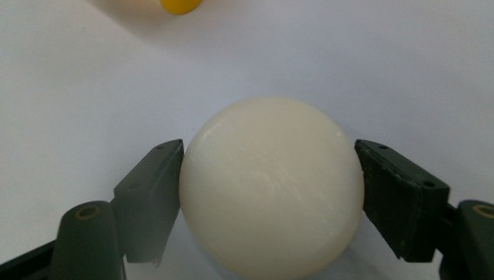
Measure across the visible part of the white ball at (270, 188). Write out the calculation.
True span ≈ 5.7 cm
Endpoints: (180, 188), (362, 188)
Span in the image = 362 - 180 = 182 px
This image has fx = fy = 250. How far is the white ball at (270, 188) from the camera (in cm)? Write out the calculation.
Distance = focal length * true span / span in the image = 250 * 5.7 / 182 = 7.8 cm
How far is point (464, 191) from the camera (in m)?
0.113
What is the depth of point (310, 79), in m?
0.140
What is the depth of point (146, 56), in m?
0.154
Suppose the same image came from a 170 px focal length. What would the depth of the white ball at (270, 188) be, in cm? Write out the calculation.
Distance = focal length * true span / span in the image = 170 * 5.7 / 182 = 5.3 cm
